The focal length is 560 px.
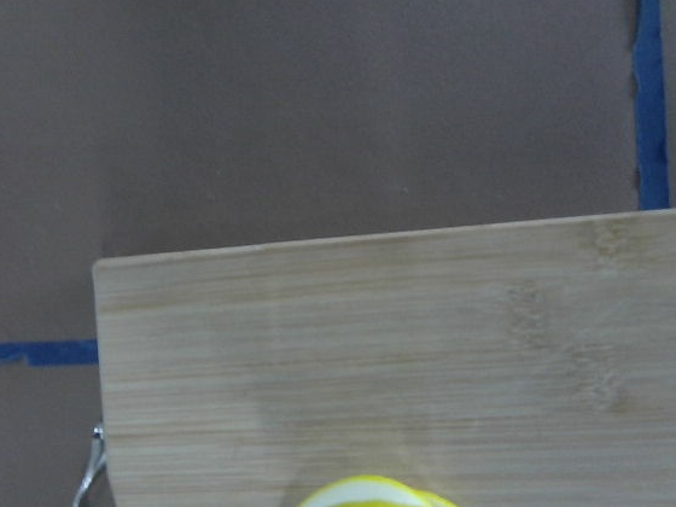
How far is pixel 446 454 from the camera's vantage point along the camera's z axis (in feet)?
0.662

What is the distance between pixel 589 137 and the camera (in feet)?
0.688

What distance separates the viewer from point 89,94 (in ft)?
0.746

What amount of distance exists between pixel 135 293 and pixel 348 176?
95mm

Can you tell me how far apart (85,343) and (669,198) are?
0.238 meters

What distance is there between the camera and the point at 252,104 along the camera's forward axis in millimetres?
220

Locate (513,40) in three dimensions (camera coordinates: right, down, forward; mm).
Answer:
(64, -78, 207)

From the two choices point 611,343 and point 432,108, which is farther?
point 432,108

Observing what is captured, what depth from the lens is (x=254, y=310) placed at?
0.210m

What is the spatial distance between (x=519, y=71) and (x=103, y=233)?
6.94 inches

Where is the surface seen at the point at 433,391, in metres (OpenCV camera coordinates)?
(0.035, 0.050, 0.202)

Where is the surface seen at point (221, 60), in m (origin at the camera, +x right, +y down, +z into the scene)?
(-0.046, -0.076, 0.220)

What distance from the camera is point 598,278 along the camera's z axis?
0.196 meters

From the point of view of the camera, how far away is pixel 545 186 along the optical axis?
0.213 m

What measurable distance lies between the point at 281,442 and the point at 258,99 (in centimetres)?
13.2

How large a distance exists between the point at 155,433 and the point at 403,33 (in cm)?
18.0

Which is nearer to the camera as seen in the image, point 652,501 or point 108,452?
point 652,501

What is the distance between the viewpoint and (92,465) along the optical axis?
22.6 cm

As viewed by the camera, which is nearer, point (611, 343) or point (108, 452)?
point (611, 343)

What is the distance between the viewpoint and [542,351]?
0.649 feet

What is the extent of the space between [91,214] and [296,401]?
114mm
